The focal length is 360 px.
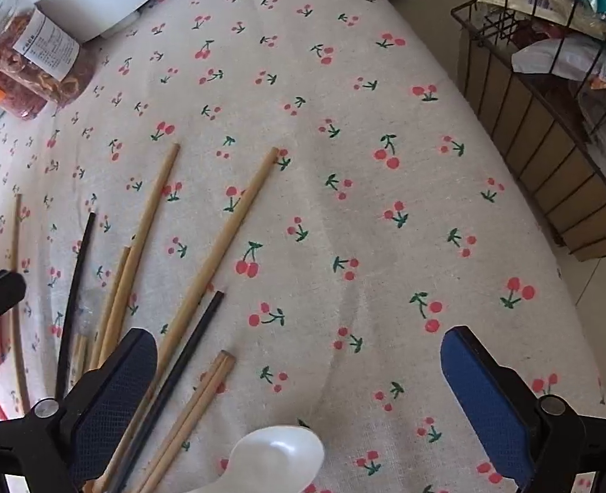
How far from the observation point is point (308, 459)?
13.5 cm

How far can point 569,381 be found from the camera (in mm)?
120

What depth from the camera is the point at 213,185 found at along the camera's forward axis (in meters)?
0.191

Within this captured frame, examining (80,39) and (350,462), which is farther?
(80,39)

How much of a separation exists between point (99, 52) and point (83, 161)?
118mm

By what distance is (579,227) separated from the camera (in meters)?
0.309

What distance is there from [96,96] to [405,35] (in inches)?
9.14

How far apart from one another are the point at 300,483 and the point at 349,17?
0.837 ft

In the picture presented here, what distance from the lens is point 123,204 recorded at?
20.6 centimetres

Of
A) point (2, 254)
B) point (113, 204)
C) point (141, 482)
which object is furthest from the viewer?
point (2, 254)

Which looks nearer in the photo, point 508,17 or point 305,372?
point 305,372

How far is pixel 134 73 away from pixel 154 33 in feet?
0.135

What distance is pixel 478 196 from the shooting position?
0.150 metres

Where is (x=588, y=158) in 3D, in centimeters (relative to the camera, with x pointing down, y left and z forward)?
(-7.1, -24.3, 23.1)

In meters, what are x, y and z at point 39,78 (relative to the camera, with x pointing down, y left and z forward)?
(-0.131, 0.209, 0.208)

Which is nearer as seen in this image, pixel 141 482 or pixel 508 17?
pixel 141 482

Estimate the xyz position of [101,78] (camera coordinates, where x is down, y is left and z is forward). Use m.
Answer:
(-0.137, 0.166, 0.241)

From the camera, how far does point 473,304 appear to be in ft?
0.462

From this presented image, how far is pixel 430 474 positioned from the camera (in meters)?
0.129

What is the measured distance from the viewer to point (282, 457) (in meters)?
0.142

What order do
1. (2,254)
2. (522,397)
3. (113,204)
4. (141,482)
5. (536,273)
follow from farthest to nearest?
(2,254) > (113,204) > (141,482) > (536,273) > (522,397)

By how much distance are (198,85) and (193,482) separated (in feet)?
0.769
